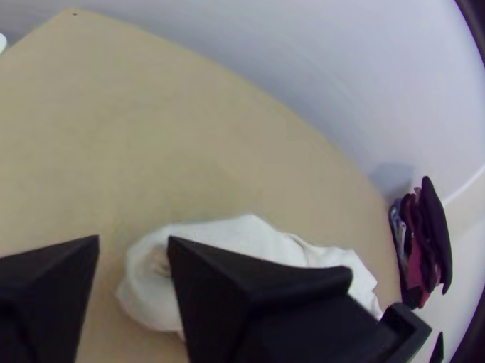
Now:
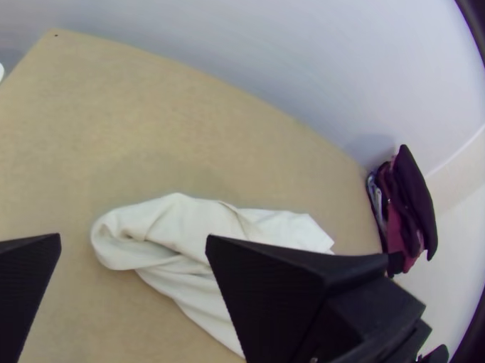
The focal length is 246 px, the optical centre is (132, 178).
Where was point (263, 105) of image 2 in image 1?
[304, 123]
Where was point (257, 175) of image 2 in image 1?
[307, 204]
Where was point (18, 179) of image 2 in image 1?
[1, 185]
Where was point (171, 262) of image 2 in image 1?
hidden
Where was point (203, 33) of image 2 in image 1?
[246, 34]
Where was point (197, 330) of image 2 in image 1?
out of view
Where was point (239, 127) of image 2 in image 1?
[286, 145]
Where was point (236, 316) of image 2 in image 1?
on the gripper
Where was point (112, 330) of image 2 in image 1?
out of view
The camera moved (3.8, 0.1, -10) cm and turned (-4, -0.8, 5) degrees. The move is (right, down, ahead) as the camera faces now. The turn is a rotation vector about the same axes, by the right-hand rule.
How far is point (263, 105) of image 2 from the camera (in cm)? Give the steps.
In image 1: (304, 123)
Lens distortion: too large to triangulate
Depth ≈ 46.2 cm
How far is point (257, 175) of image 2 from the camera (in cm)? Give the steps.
In image 1: (307, 204)
Lens distortion: too large to triangulate
Depth ≈ 36.9 cm
